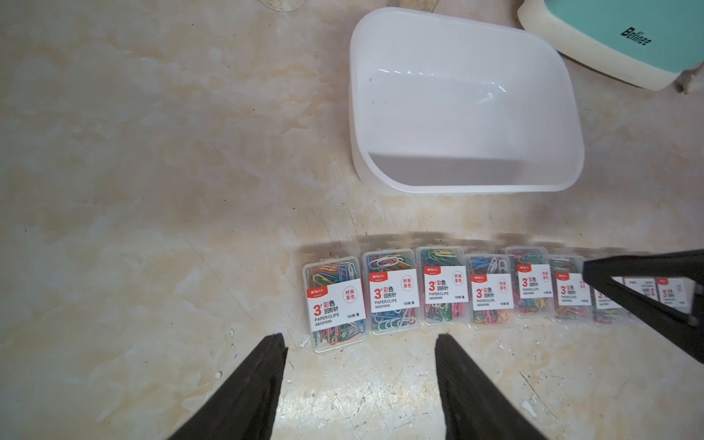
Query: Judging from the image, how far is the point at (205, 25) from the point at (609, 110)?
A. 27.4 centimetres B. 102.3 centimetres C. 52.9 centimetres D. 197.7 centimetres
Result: C
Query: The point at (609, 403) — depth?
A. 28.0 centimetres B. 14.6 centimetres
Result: A
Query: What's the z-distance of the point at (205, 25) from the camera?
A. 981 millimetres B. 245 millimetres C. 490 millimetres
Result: B
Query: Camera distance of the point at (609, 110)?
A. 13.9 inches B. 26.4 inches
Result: A
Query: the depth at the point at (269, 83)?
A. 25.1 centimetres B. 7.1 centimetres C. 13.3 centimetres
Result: A
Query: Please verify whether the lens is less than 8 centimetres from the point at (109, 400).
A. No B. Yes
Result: A
